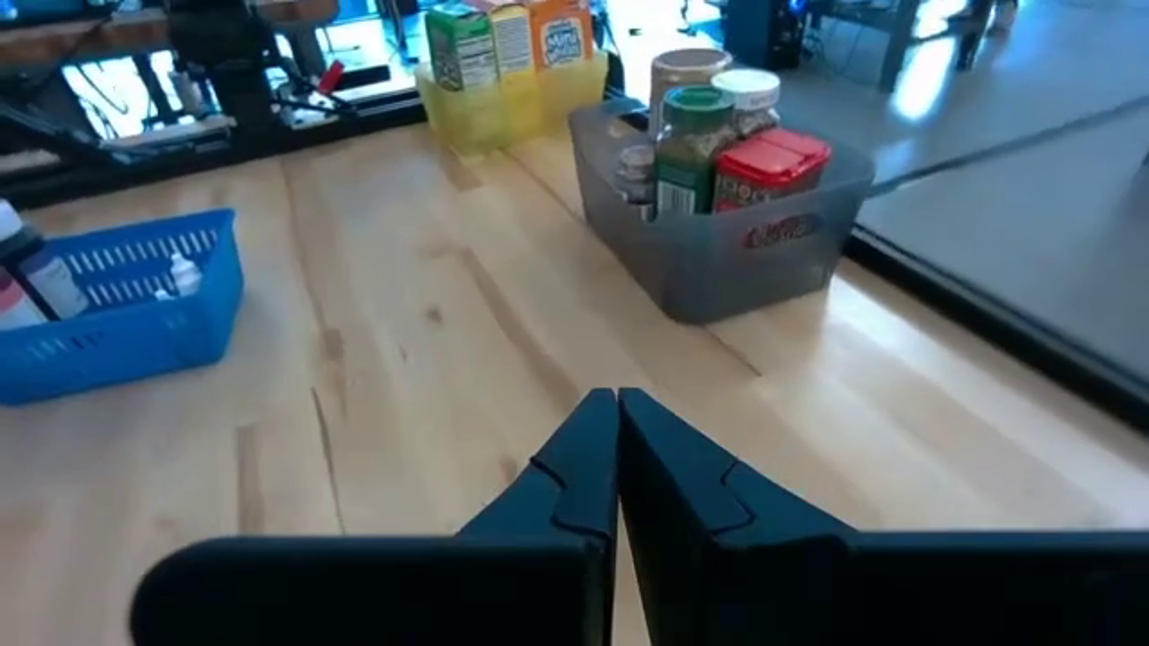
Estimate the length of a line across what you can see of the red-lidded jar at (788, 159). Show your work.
True span ≈ 7.2 cm
Endpoints: (716, 179), (831, 148)
Apparent span = √((831 − 716)² + (179 − 148)²) = 119 px
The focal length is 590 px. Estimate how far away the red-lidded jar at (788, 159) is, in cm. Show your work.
Depth = focal length × true span ÷ apparent span = 590 × 7.2 ÷ 119 = 35.7 cm
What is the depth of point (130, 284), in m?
0.414
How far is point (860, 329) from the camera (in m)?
0.354
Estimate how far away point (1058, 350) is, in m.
0.305
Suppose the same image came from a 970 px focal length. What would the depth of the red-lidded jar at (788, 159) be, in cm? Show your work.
Depth = focal length × true span ÷ apparent span = 970 × 7.2 ÷ 119 = 58.7 cm
